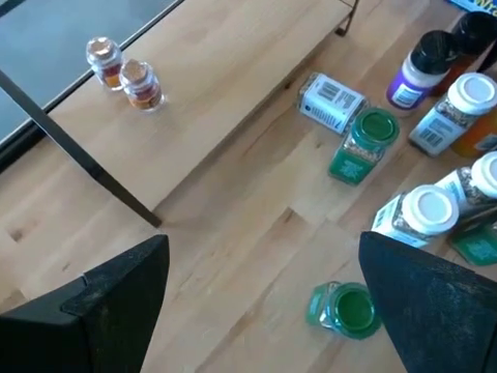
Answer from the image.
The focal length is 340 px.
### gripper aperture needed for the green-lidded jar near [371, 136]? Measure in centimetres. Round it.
approx. 4 centimetres

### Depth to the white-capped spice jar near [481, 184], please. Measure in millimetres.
approx. 312 millimetres

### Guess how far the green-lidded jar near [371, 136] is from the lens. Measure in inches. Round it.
approx. 13 inches

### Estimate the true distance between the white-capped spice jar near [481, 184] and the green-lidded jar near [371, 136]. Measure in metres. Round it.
approx. 0.11 metres

